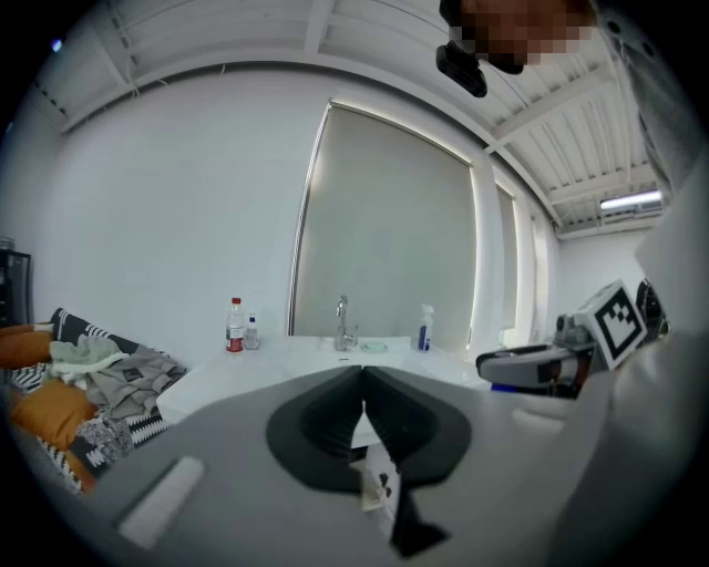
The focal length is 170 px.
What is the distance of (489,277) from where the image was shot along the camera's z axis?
1.252m

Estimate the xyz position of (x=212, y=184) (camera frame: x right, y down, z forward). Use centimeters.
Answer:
(-69.8, -47.7, 58.9)

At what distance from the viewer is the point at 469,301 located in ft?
4.321

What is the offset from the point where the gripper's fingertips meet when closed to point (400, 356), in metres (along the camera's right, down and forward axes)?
(0.191, 0.279, 0.594)

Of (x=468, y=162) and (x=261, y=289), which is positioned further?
(x=468, y=162)

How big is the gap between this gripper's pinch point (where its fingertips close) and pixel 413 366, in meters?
0.594

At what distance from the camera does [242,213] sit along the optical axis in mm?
644

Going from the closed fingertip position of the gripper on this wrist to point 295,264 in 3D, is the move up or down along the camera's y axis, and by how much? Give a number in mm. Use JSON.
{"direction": "up", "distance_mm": 155}

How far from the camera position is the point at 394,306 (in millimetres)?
1067

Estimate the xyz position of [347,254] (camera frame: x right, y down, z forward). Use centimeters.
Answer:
(-5.3, -16.8, 97.6)

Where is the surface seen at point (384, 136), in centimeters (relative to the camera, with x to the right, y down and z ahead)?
(22.9, -116.8, 107.3)

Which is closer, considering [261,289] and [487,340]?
[261,289]

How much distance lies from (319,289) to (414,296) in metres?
0.642

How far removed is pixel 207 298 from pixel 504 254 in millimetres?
2557

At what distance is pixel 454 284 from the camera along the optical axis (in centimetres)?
124.6

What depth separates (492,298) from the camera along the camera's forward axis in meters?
1.204

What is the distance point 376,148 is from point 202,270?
1.342m

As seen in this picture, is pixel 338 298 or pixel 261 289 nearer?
pixel 261 289

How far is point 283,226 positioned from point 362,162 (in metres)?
0.758

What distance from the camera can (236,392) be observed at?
0.302 metres

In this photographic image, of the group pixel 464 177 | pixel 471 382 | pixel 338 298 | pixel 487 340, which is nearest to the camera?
pixel 471 382

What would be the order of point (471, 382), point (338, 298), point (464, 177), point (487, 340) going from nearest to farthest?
point (471, 382) → point (338, 298) → point (487, 340) → point (464, 177)

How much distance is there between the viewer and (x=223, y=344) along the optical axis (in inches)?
24.05

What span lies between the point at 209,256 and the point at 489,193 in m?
2.202

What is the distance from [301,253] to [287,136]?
668mm

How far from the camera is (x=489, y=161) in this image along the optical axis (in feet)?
4.291

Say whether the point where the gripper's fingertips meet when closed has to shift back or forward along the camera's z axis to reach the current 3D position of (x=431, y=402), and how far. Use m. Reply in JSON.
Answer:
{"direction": "back", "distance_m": 0.058}
